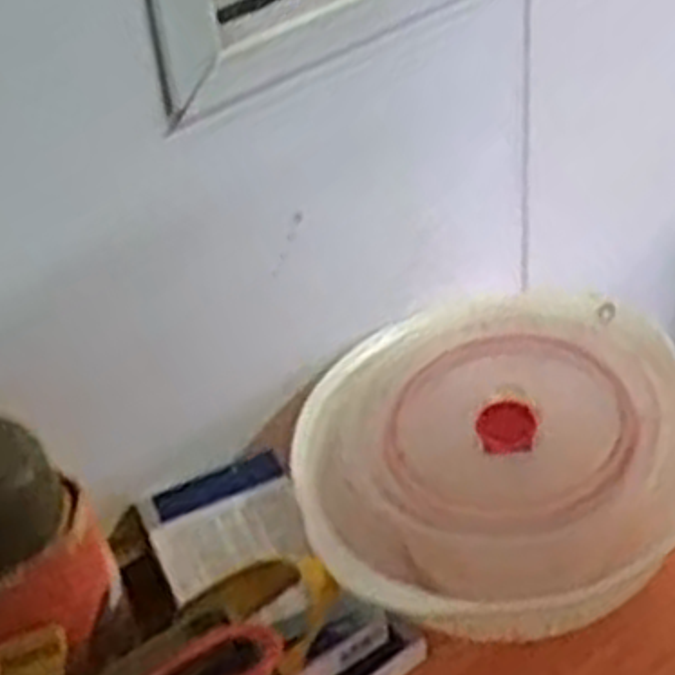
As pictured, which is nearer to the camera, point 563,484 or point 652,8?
point 563,484

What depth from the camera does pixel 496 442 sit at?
68.4 cm

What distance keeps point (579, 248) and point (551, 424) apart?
179 millimetres

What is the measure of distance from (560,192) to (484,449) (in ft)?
0.62

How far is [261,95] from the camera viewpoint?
0.63 m

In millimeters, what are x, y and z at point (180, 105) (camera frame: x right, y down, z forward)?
(-72, -105, 604)

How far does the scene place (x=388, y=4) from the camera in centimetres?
64.5

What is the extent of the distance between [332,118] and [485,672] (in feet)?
0.98

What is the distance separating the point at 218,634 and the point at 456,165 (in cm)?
28.7

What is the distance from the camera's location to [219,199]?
25.33 inches

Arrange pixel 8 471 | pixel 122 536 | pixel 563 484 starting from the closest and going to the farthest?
1. pixel 8 471
2. pixel 563 484
3. pixel 122 536

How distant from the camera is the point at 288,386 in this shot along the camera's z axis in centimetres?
75.4

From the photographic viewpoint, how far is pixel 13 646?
58.3cm

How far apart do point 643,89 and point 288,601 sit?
37.3 cm

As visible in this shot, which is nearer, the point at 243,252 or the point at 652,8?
the point at 243,252

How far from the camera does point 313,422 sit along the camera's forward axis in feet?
2.38

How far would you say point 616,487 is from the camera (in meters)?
0.66

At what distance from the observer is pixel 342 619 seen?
67.7 centimetres

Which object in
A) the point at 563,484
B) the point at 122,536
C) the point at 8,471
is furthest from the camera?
the point at 122,536

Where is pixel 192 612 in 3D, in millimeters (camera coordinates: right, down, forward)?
(-69, 132, 648)

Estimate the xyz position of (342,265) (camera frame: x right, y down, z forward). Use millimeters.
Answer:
(3, -39, 718)

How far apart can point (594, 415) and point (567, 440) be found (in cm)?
2.0

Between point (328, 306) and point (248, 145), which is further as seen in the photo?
point (328, 306)
